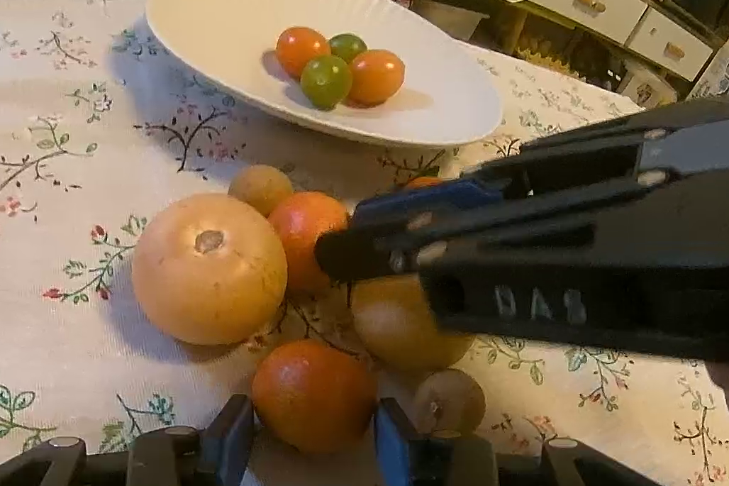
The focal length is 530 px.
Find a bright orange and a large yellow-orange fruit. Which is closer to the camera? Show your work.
Bright orange: pixel (303, 217), depth ≈ 18.4 cm
Large yellow-orange fruit: pixel (208, 262), depth ≈ 15.5 cm
Compare the depths: 15.5 < 18.4
Closer to the camera: large yellow-orange fruit
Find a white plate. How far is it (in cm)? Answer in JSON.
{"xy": [220, 18], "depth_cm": 29.2}
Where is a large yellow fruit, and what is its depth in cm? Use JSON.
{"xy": [393, 323], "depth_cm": 17.5}
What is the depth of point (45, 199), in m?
0.196
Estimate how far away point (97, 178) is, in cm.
21.2
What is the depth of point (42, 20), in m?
0.279
